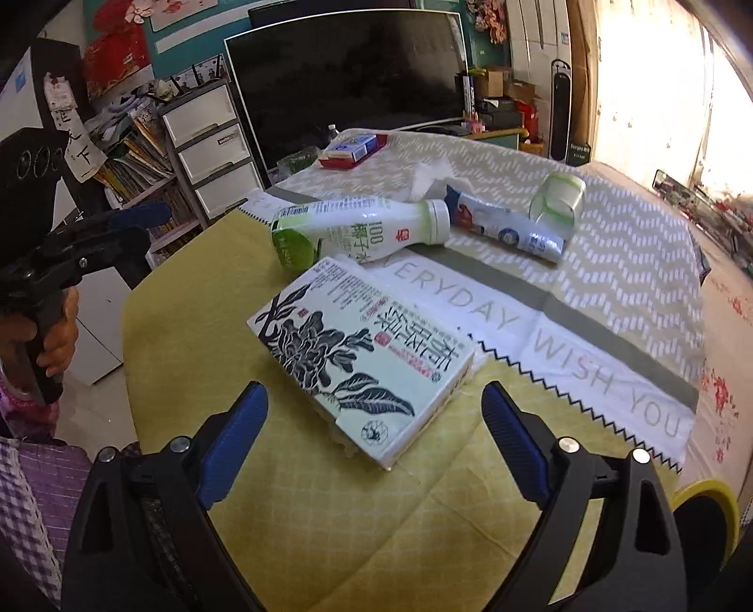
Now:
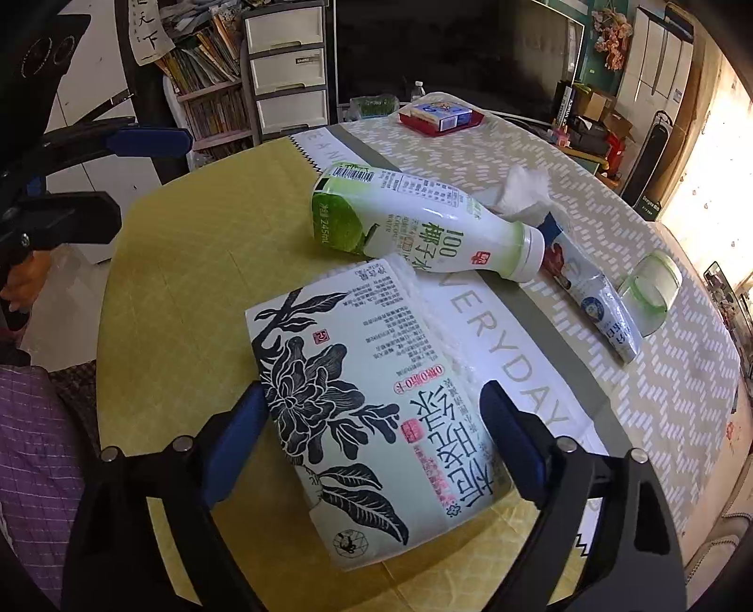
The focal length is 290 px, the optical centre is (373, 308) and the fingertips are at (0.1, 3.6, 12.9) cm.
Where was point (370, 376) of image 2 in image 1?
[342, 320]
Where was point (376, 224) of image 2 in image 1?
[320, 239]
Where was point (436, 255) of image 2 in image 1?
[370, 245]
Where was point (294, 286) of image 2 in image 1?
[274, 295]
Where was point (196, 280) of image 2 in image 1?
[199, 327]
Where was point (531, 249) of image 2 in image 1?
[437, 214]
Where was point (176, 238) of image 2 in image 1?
[173, 308]
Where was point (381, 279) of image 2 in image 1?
[329, 267]
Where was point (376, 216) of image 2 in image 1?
[319, 233]
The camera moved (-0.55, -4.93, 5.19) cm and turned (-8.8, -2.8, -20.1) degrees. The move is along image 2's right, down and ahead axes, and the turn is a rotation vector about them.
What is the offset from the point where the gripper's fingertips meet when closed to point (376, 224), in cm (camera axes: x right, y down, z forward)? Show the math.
In image 1: (320, 239)
Lens distortion: small
With the camera's turn undone = (320, 239) rotated by (8.8, 2.8, 20.1) degrees = (368, 179)
Disparity in y = 179 − 224 = -45 px
Pixels from centre = 179 − 308 = -129 px
Depth = (focal length × move down − pixels from centre × move ahead) ÷ disparity = (290 × (-4.93) − (-129) × 5.19) ÷ (-45) = (-1429.7 − (-669.51)) ÷ (-45) = -760.19 ÷ (-45) = 16.9 cm
Right of the camera = (x − centre x) × depth ÷ focal length = (376 − 373) × 16.9 ÷ 290 = 0.2 cm
Down from the camera = (y − centre y) × depth ÷ focal length = (224 − 308) × 16.9 ÷ 290 = -4.9 cm
Offset = (right, down, depth) − fingertips = (0.2, -4.9, 16.9) − (0.1, 3.6, 12.9) = (0.1, -8.5, 4.0) cm
Between the fingers? no
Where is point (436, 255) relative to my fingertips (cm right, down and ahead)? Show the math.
In image 1: (370, 245)
Lens distortion: small
With the camera's turn undone = (370, 245) rotated by (8.8, 2.8, 20.1) degrees = (415, 203)
Disparity in y = 203 − 255 = -52 px
Pixels from centre = 203 − 308 = -105 px
Depth = (focal length × move down − pixels from centre × move ahead) ÷ disparity = (290 × (-4.93) − (-105) × 5.19) ÷ (-52) = (-1429.7 − (-544.95)) ÷ (-52) = -884.75 ÷ (-52) = 17.0 cm
Right of the camera = (x − centre x) × depth ÷ focal length = (436 − 373) × 17.0 ÷ 290 = 3.7 cm
Down from the camera = (y − centre y) × depth ÷ focal length = (255 − 308) × 17.0 ÷ 290 = -3.1 cm
Offset = (right, down, depth) − fingertips = (3.7, -3.1, 17.0) − (0.1, 3.6, 12.9) = (3.6, -6.7, 4.1) cm
Between the fingers? no
